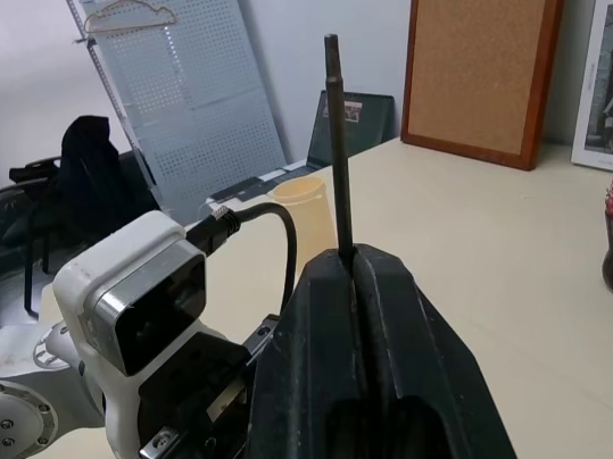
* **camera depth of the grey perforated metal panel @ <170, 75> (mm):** 1372
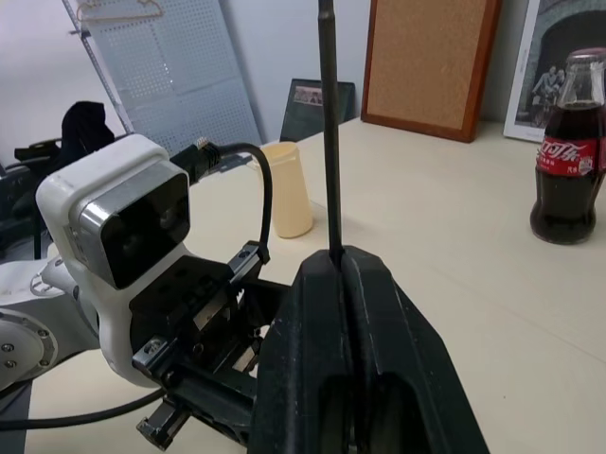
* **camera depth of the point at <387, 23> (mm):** 685
